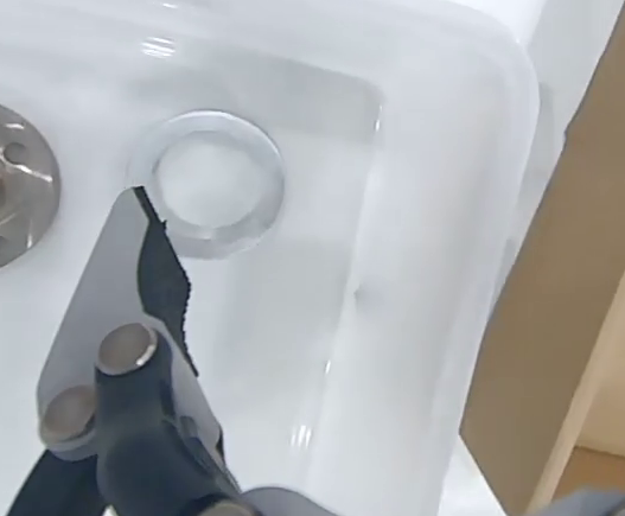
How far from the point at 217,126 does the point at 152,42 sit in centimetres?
3.5

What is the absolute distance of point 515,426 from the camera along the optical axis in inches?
7.67

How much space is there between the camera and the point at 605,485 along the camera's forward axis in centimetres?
23.6

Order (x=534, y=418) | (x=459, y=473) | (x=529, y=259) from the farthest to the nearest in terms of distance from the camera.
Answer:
1. (x=459, y=473)
2. (x=529, y=259)
3. (x=534, y=418)

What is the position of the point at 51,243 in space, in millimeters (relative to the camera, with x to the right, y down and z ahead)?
(-84, -5, 216)

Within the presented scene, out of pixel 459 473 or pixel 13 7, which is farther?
pixel 459 473

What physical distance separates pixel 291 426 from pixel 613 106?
0.17 metres

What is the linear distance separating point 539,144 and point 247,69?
115 mm

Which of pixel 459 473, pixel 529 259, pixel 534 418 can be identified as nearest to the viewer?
pixel 534 418

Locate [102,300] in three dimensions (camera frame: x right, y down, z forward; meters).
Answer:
(-0.032, 0.007, 0.105)

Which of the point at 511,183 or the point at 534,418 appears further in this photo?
the point at 511,183

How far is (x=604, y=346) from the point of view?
0.540ft

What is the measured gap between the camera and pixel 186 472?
7.7 centimetres

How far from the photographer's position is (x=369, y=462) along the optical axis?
0.829ft

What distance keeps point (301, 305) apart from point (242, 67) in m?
0.09

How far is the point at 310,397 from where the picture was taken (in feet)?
0.79

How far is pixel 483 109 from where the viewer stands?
0.683 ft

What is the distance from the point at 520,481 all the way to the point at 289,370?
93 mm

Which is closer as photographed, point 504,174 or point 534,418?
point 534,418

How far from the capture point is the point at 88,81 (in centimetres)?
19.9

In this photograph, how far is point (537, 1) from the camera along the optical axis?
7.69 inches

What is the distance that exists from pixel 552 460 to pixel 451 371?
0.238ft

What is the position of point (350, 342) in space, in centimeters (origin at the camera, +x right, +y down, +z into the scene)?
(1.5, 3.4, 23.5)
